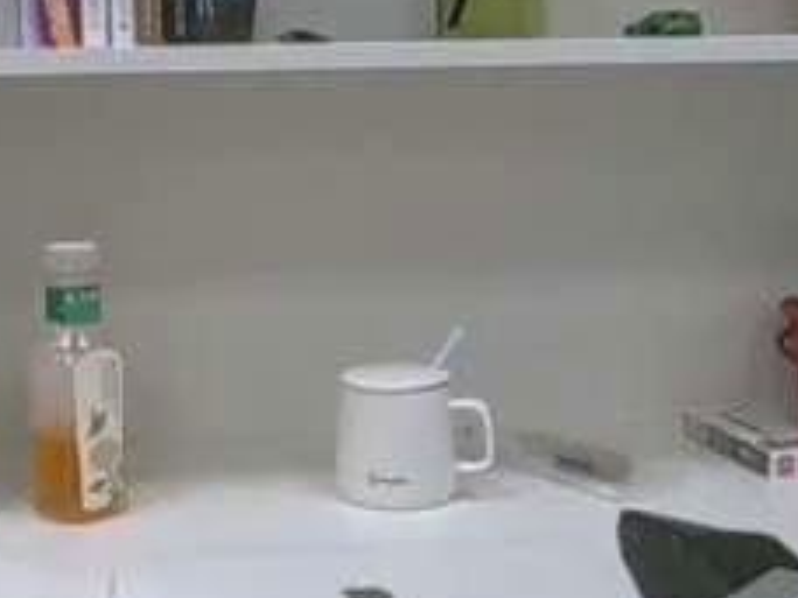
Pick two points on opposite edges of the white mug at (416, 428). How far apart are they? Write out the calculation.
True size ≈ 10.6 cm
Opposite edges: (416, 365), (416, 508)
Size in pixels = 508 - 365 = 143 px
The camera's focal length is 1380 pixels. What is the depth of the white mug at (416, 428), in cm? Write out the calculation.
Depth = focal length * true size / size in pixels = 1380 * 10.6 / 143 = 102.3 cm
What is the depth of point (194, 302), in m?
1.227
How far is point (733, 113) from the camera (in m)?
1.235
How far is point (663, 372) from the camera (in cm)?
125.6
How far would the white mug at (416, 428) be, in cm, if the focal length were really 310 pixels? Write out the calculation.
Depth = focal length * true size / size in pixels = 310 * 10.6 / 143 = 23.0 cm
